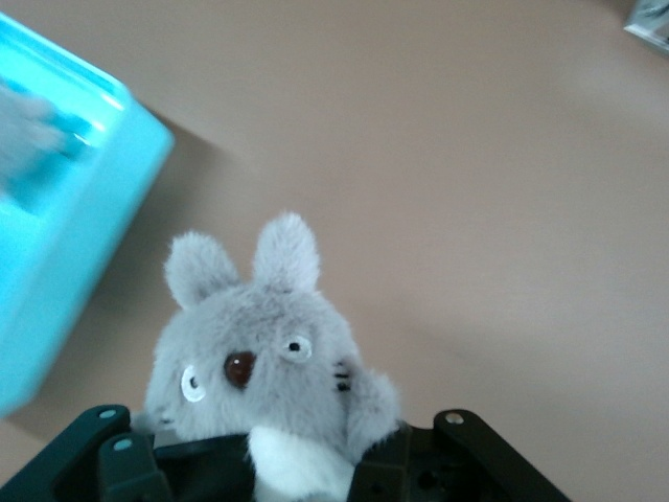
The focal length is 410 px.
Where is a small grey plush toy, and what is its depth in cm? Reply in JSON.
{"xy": [258, 360], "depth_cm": 10.6}
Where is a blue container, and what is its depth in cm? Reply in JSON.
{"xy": [66, 213], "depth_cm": 28.2}
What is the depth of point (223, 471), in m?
0.092
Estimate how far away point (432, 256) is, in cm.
37.6
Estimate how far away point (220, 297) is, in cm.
12.3
